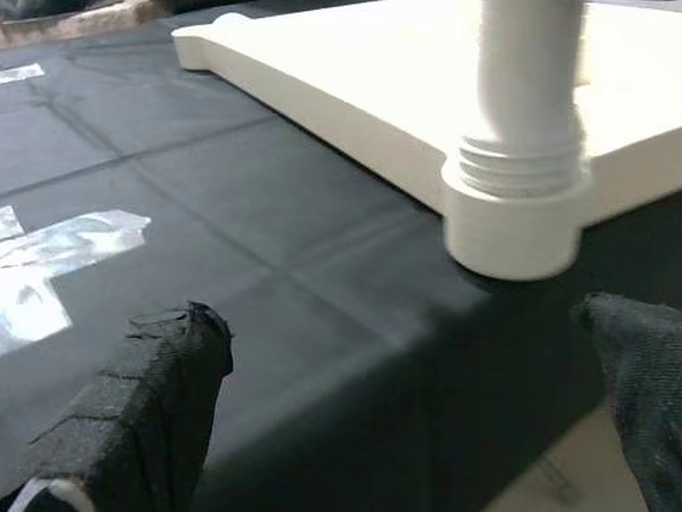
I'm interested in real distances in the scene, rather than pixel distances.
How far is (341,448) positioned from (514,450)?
11.1cm

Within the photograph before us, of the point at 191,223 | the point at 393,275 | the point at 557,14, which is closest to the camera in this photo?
the point at 557,14

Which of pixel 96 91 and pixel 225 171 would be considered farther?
pixel 96 91

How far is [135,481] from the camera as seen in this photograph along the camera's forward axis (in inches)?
2.68

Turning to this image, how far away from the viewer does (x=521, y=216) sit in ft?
0.72

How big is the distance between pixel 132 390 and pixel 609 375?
7.3cm

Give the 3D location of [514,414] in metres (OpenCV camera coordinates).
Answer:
(0.079, 0.072, 0.254)

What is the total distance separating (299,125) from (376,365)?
268mm

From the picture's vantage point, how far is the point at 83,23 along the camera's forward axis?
3.884 ft

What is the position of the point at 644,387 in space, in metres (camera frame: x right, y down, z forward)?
(0.045, 0.019, 0.081)

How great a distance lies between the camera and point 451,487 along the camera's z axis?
24.1cm

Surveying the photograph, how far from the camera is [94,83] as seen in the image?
0.59m

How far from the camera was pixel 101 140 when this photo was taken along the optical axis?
43.2 centimetres

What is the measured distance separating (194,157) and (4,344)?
0.631 feet

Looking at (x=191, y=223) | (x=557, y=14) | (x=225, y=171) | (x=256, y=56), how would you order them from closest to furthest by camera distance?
(x=557, y=14), (x=191, y=223), (x=225, y=171), (x=256, y=56)

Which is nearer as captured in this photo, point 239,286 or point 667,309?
point 667,309

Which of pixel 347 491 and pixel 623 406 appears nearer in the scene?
pixel 623 406

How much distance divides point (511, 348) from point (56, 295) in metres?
0.20

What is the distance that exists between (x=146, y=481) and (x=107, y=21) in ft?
4.36

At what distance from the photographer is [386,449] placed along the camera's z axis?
0.680 ft

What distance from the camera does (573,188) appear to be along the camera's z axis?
0.22 metres

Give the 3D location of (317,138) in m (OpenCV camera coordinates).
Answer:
(-0.015, -0.082, 0.404)

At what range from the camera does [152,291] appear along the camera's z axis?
252 millimetres
